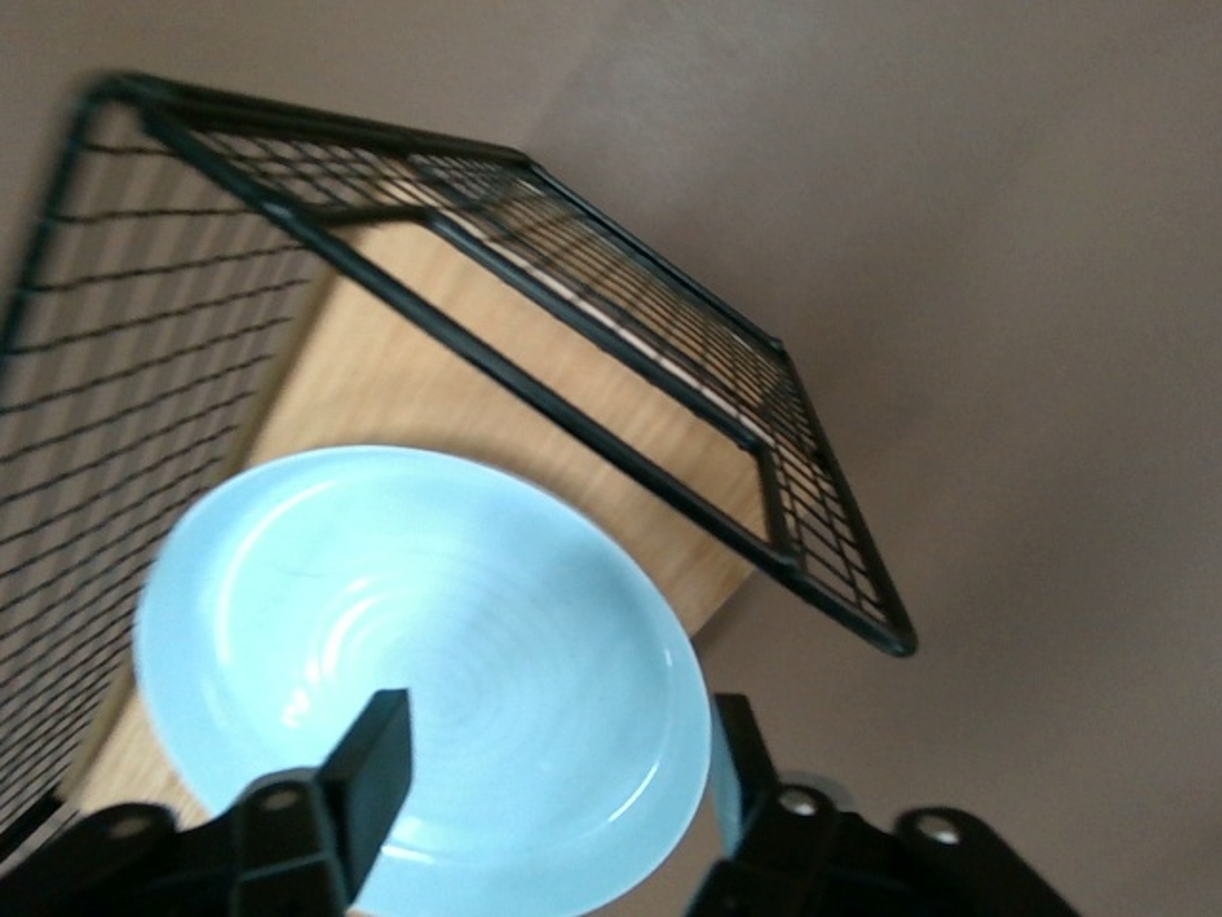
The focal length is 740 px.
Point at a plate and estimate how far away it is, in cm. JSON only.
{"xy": [350, 572], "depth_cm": 22.1}
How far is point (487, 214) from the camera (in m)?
0.207
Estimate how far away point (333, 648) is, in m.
0.231
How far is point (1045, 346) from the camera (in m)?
0.338
